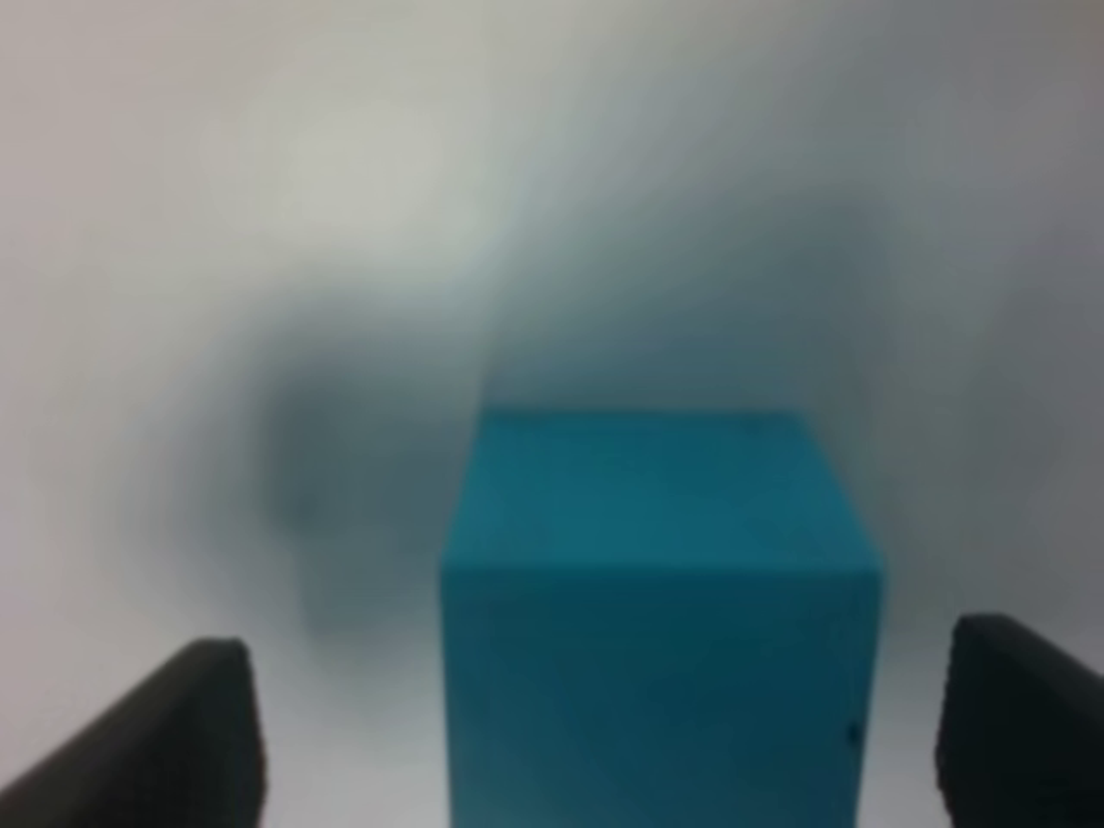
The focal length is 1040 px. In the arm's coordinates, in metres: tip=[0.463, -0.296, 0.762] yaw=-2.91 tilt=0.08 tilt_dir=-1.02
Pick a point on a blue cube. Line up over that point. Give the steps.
Blue cube: at (656, 604)
Spot straight below the gripper: (588, 687)
Gap right in the image ≈ 0.005 m
Gap up in the image ≈ 0.021 m
Image right, in the arm's axes = (cos(yaw), sin(yaw)) = (cos(-2.91), sin(-2.91)) = (-0.973, -0.230)
Image up, in the arm's axes = (-sin(yaw), cos(yaw)) = (0.230, -0.973)
Move = gap right × image right + gap up × image up = 0.005 × (-0.973, -0.230) + 0.021 × (0.230, -0.973) = (0.000, -0.022) m
Goal = tip + move = (0.463, -0.296) + (0.000, -0.022) = (0.463, -0.318) m
Distance to move = √(0.000² + (-0.022)²) = 0.022 m
Lined up before the move (within 0.02 m)? 0.022 ≥ 0.02, so no
